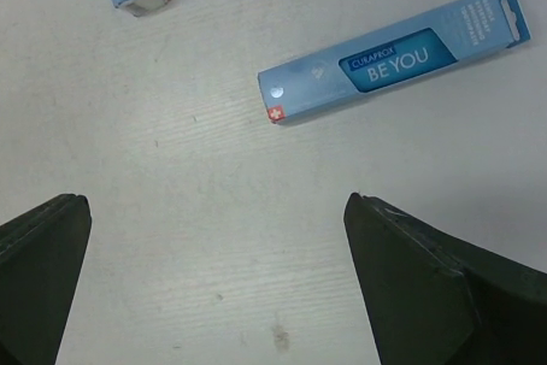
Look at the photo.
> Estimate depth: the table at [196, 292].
approximately 378 mm
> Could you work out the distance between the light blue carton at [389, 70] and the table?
approximately 223 mm
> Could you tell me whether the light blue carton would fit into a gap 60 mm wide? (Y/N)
Y
